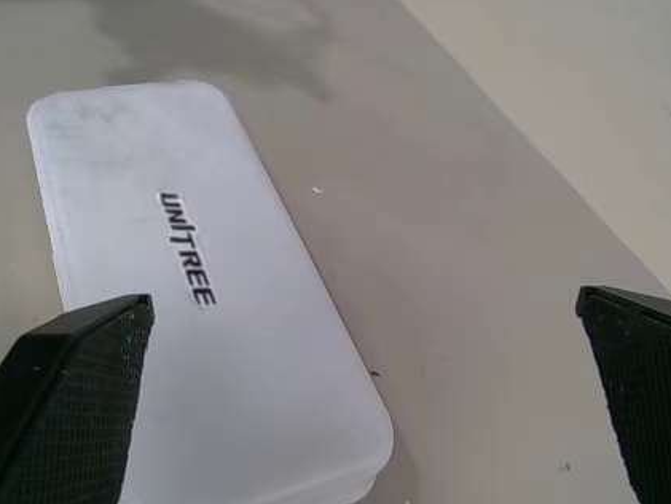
At what distance from the camera does the point at [663, 393] appear, in centimeters?
Answer:
About 8.0 centimeters from the camera.
Can you tell how far the point at [247, 21] is from the camera, in centimeters?
Answer:
36.7 centimeters or so.
Find the distance between the point at [118, 80] and the camera. Use centimeters.
Answer:
30.6 centimeters from the camera.
Let me know whether the point at [663, 374] is farther from the camera than 3.6 centimeters. True or false?
Answer:
True.
Compute the depth of the point at [241, 29] in camera coordinates. Use centimeters.
Answer:
36.0 centimeters from the camera.
Estimate the distance from the camera to the point at [102, 157]. Use centimeters.
Answer:
I'd estimate 22.8 centimeters.
Guess how far the point at [118, 216] is from the lens. Use centimeters.
Answer:
21.0 centimeters or so.
Can you measure the point at [102, 157] to the point at [247, 21], in centimeters?
Answer:
Best guess: 17.4 centimeters.
